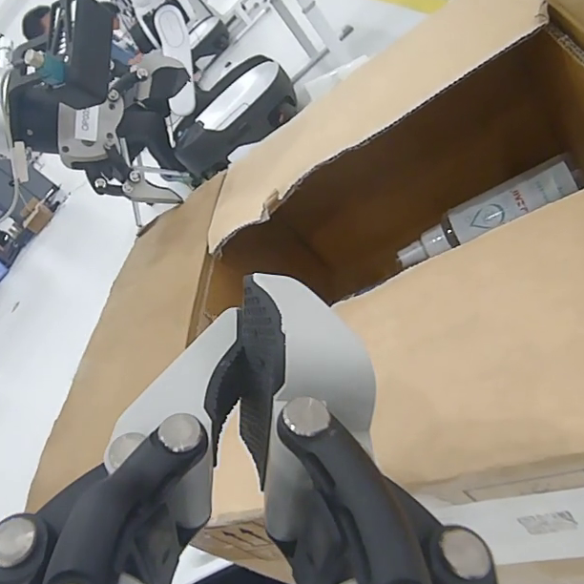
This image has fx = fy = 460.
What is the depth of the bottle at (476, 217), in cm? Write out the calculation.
True size ~ 13.4 cm
Opposite edges: (398, 257), (573, 170)
Size in the image = sqrt((573 - 398)**2 + (257 - 170)**2) = 195 px
Distance = focal length * true size / size in the image = 460 * 13.4 / 195 = 31.6 cm
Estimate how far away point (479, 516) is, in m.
0.14
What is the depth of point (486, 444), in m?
0.13
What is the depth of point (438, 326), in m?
0.17
